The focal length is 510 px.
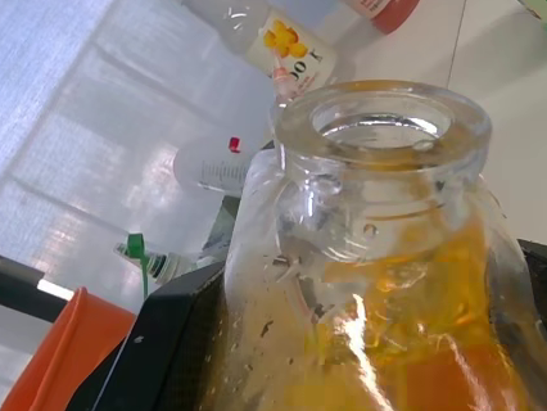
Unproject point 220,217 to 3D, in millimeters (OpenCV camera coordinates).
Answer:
(-51, 12, 503)

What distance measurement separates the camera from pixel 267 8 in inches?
19.67

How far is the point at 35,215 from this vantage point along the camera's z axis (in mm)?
707

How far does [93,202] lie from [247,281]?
2.311 feet

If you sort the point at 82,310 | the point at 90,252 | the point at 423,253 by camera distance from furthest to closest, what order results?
the point at 90,252 → the point at 82,310 → the point at 423,253

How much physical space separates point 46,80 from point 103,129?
10.0 cm

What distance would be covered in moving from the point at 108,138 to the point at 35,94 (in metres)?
0.112

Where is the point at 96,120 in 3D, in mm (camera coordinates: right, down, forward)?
(-257, -125, 769)

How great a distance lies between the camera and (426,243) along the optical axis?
79 millimetres

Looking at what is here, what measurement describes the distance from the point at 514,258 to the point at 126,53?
2.670 feet

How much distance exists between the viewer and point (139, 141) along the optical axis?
78.5cm

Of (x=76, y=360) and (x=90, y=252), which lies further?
(x=90, y=252)

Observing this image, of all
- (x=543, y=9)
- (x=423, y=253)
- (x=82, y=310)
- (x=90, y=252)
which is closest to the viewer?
(x=423, y=253)

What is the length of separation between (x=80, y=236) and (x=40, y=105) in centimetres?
19.4

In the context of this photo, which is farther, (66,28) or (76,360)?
(66,28)

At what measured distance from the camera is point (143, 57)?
0.821 m

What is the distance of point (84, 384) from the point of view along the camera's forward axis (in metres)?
0.067

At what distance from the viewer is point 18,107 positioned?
732 millimetres

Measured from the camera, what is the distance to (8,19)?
0.749 meters

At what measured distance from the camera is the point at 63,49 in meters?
0.775

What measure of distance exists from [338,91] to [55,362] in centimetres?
23.9

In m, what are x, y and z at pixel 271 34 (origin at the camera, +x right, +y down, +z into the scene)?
(-0.001, -0.163, 0.488)

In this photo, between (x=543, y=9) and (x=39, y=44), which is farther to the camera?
(x=39, y=44)
